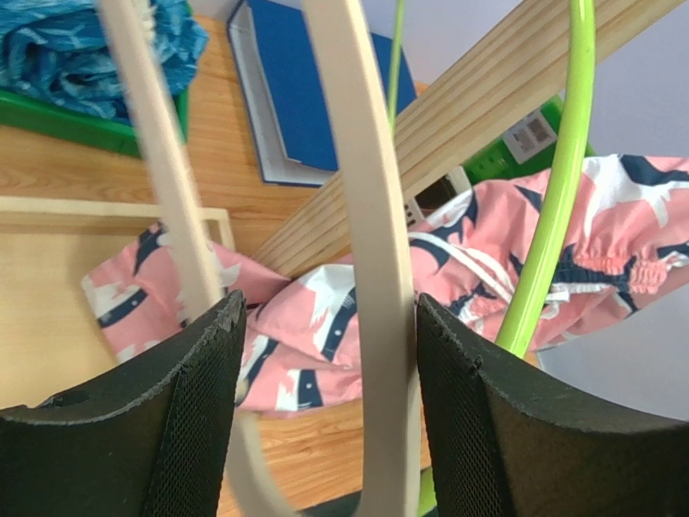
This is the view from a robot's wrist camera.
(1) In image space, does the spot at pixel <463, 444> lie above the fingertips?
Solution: No
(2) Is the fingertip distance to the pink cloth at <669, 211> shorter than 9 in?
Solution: No
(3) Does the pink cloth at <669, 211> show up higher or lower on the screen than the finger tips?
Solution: Higher
